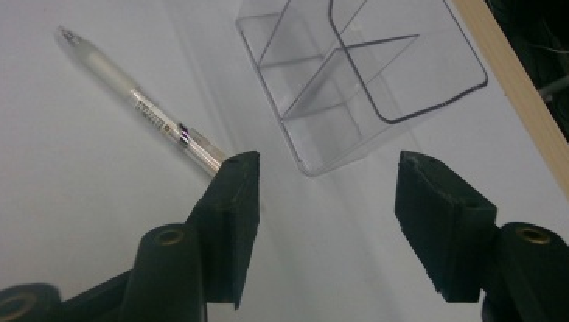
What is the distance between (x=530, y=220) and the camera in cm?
28.2

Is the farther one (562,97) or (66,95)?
(562,97)

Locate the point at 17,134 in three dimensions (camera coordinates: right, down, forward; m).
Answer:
(-0.133, -0.013, 0.173)

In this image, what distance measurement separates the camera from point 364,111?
0.487ft

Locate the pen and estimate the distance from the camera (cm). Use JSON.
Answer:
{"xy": [136, 101], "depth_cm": 19.1}

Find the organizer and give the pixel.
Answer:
(358, 72)

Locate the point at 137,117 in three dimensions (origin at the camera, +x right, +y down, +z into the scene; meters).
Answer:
(-0.083, -0.025, 0.195)

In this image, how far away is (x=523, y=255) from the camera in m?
0.059

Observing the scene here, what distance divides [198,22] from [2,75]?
0.369 feet

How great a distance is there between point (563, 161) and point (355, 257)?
0.292 m

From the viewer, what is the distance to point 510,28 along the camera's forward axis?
144.5 cm

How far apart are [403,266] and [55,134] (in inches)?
8.68

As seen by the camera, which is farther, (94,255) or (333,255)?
(333,255)

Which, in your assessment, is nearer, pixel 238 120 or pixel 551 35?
pixel 238 120

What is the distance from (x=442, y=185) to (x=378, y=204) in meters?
0.160

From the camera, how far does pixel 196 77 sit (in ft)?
0.709

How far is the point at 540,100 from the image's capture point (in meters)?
0.371

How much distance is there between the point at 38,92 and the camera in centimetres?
18.2

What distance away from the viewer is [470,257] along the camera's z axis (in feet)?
0.233
